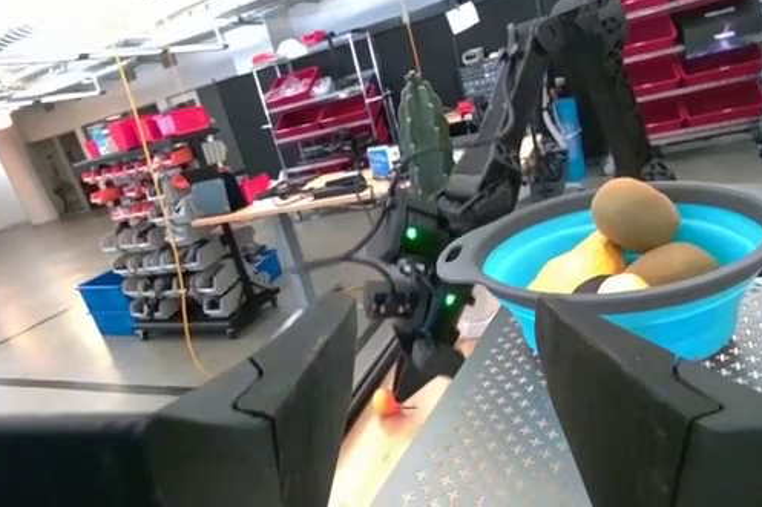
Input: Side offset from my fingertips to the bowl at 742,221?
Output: 217 millimeters right
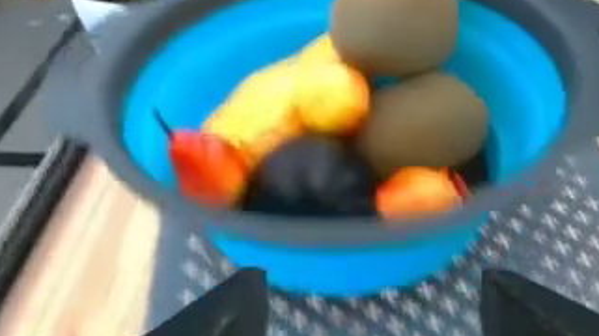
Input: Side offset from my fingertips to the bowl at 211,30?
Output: 69 millimeters left
